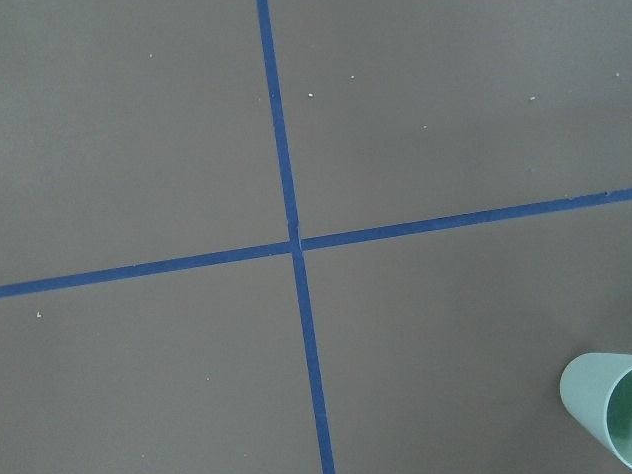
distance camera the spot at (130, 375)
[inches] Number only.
15.1
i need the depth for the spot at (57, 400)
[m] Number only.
0.384
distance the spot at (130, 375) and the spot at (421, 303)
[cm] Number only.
24.8
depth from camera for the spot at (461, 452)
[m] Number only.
0.374
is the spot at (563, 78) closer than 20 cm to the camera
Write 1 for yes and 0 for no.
0
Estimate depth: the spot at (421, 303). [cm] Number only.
38.4
